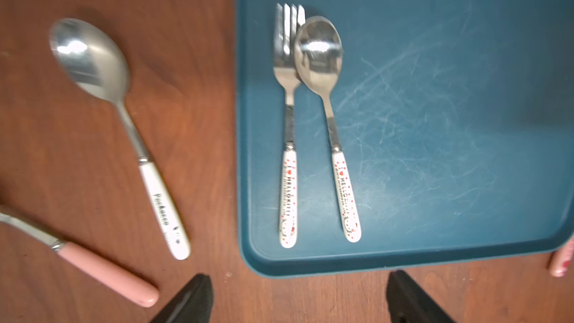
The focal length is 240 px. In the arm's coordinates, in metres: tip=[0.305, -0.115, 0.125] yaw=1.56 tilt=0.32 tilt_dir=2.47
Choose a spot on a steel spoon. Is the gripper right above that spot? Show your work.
Steel spoon: pixel (90, 58)
Spot straight below the gripper: (277, 176)
Gap right in the image ≈ -0.115 m
Gap up in the image ≈ 0.086 m
Image right, in the arm's axes = (cos(yaw), sin(yaw)) = (cos(1.56), sin(1.56)) = (0.011, 1.000)
Image up, in the arm's axes = (-sin(yaw), cos(yaw)) = (-1.000, 0.011)
Move = gap right × image right + gap up × image up = -0.115 × (0.011, 1.000) + 0.086 × (-1.000, 0.011) = (-0.087, -0.114) m
Goal = tip + move = (0.305, -0.115) + (-0.087, -0.114) = (0.218, -0.229) m
Distance to move = √((-0.087)² + (-0.114)²) = 0.143 m
Lined up (within 0.02 m)? 0.143 ≥ 0.02, so no
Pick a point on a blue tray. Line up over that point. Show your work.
Blue tray: pixel (487, 34)
Spot straight below the gripper: (277, 176)
Gap right in the image ≈ 0.190 m
Gap up in the image ≈ 0.112 m
Image right, in the arm's axes = (cos(yaw), sin(yaw)) = (cos(1.56), sin(1.56)) = (0.011, 1.000)
Image up, in the arm's axes = (-sin(yaw), cos(yaw)) = (-1.000, 0.011)
Move = gap right × image right + gap up × image up = 0.190 × (0.011, 1.000) + 0.112 × (-1.000, 0.011) = (-0.110, 0.191) m
Goal = tip + move = (0.305, -0.115) + (-0.110, 0.191) = (0.195, 0.076) m
Distance to move = √((-0.110)² + 0.191²) = 0.220 m
Lined up to begin with (within 0.02 m)? 0.220 ≥ 0.02, so no
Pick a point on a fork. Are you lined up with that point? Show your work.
Fork: pixel (289, 20)
Spot straight below the gripper: (277, 176)
Gap right in the image ≈ 0.011 m
Gap up in the image ≈ 0.114 m
Image right, in the arm's axes = (cos(yaw), sin(yaw)) = (cos(1.56), sin(1.56)) = (0.011, 1.000)
Image up, in the arm's axes = (-sin(yaw), cos(yaw)) = (-1.000, 0.011)
Move = gap right × image right + gap up × image up = 0.011 × (0.011, 1.000) + 0.114 × (-1.000, 0.011) = (-0.114, 0.012) m
Goal = tip + move = (0.305, -0.115) + (-0.114, 0.012) = (0.191, -0.103) m
Distance to move = √((-0.114)² + 0.012²) = 0.115 m
Lined up (within 0.02 m)? 0.115 ≥ 0.02, so no
